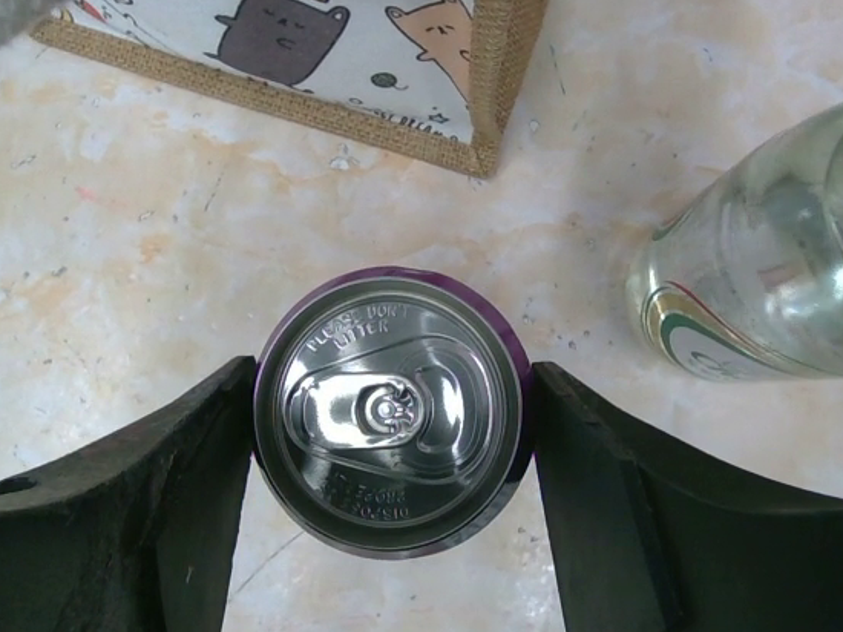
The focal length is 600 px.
What gripper opening do I need for the purple beverage can at column 393, row 422? (in centimeters)
Answer:
5.6cm
Q: distance between the canvas bag at column 387, row 34 and the purple beverage can at column 393, row 422? (in centimeters)
Answer:
12.8cm
